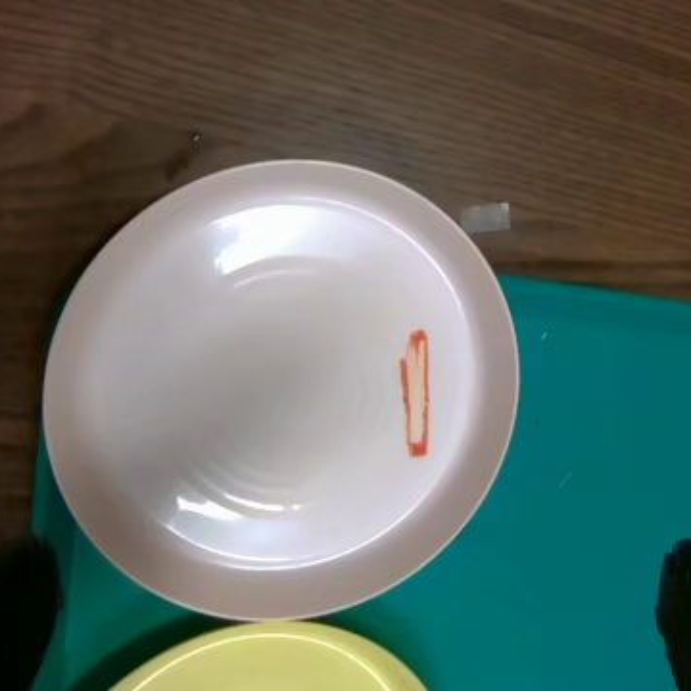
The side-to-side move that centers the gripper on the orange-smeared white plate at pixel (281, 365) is 3.3 cm to the left.
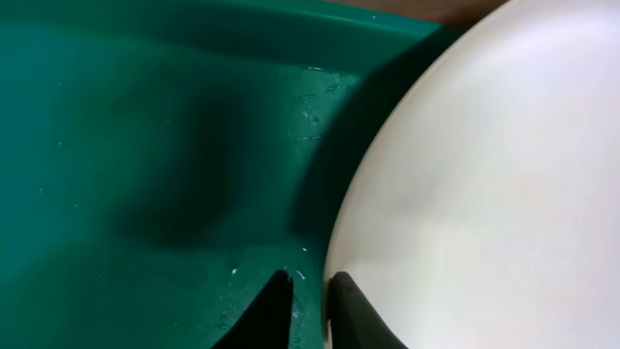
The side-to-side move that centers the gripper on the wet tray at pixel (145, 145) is 5.2 cm to the left.
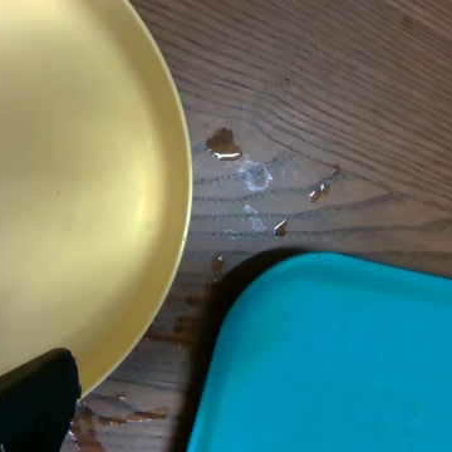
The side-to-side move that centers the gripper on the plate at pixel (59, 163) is 8.4 cm to the left.
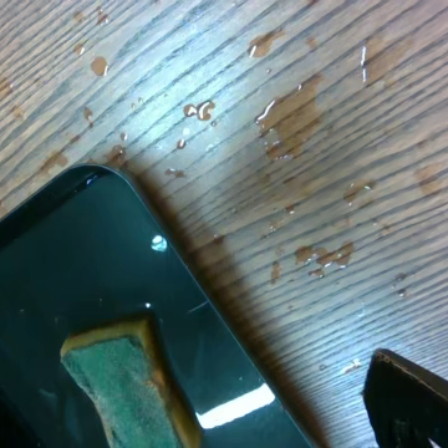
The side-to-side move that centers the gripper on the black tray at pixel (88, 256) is 5.1 cm to the left.
